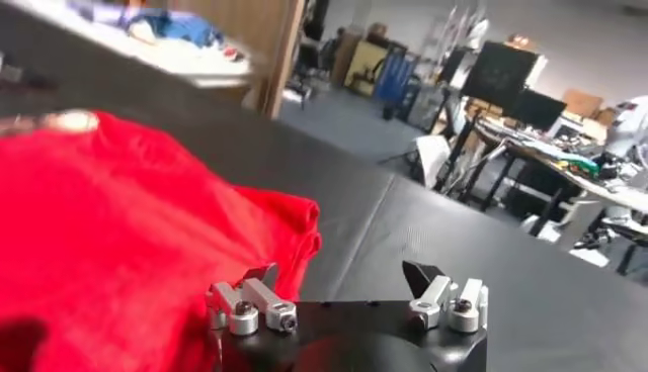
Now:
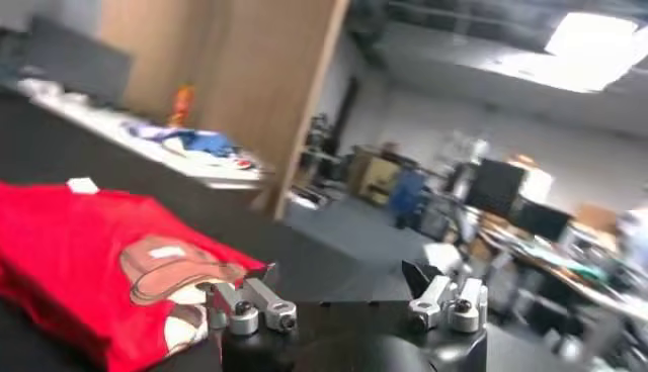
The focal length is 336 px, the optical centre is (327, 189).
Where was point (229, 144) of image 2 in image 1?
[210, 28]
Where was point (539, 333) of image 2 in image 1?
[518, 217]
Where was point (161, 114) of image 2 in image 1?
out of view
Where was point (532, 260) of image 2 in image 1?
[526, 151]
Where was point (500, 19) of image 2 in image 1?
out of view
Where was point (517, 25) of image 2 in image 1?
out of view
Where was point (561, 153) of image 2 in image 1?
[561, 34]
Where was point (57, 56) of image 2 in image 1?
out of view
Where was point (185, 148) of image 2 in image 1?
[157, 35]
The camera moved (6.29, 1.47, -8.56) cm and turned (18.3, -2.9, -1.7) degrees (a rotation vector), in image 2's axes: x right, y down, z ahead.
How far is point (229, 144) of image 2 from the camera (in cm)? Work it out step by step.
Match in image 1: (210, 28)
Lens distortion: small
With the camera's turn undone = (210, 28) rotated by (-18.3, 2.9, 1.7) degrees = (241, 145)
Shift in x = 241 - 229 = 12 px
Pixels from centre = 241 - 327 = -86 px
Depth = (focal length * move right - pixels from centre * move ahead) / shift = (336 * 6.29 - (-86) * (-8.56)) / 12 = (2113.44 - 736.16) / 12 = 1377.28 / 12 = 114.8 cm
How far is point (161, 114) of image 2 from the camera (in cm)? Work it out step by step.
Match in image 1: out of view, so can't triangulate
Estimated depth: about 193.2 cm
